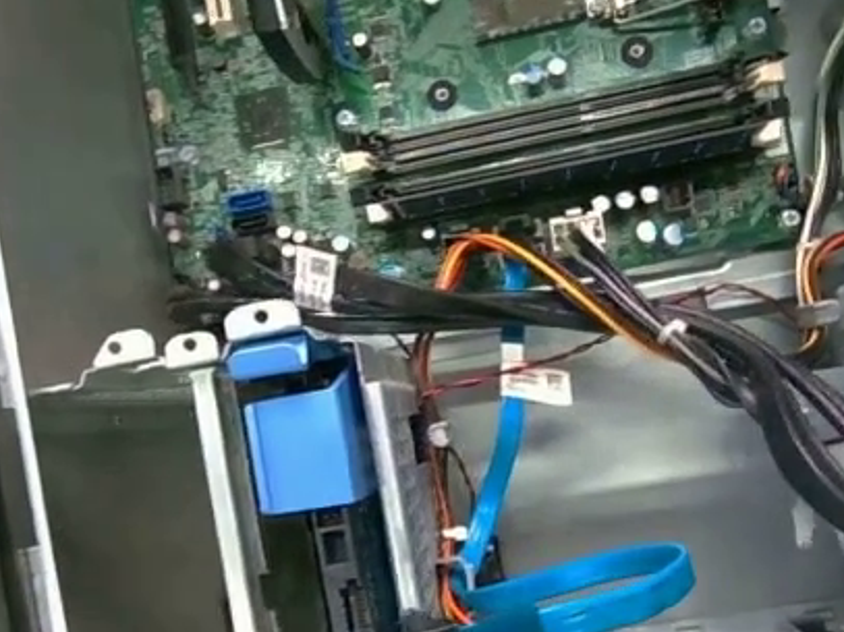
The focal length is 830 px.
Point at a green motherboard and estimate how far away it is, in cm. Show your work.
Position in the image: (467, 30)
Edges: (147, 101), (758, 77)
Apparent size = √((758 - 147)² + (101 - 77)²) = 611 px
Physical size ≈ 23.4 cm
Distance from the camera = focal length · physical size / apparent size = 830 · 23.4 / 611 = 31.8 cm
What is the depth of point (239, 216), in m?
0.33
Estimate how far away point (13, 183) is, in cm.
22.7
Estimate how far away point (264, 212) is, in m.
0.33
